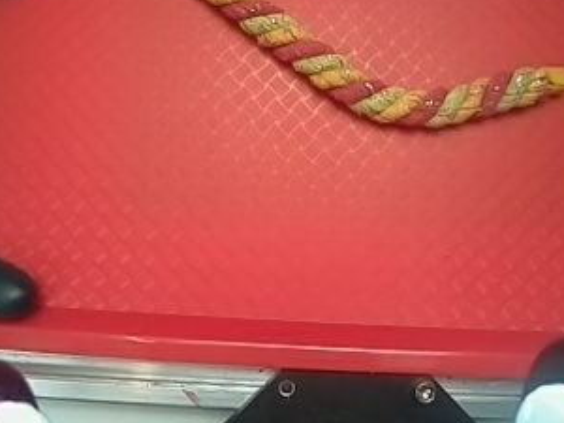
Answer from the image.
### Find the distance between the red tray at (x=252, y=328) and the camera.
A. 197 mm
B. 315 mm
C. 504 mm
B

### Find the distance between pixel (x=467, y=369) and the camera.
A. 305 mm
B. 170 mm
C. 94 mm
A

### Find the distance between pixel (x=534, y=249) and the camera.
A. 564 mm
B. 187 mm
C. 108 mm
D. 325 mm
D

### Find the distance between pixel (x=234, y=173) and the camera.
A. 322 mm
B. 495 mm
A

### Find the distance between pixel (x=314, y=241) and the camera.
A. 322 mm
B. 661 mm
A

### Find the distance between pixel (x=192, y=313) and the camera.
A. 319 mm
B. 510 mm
A

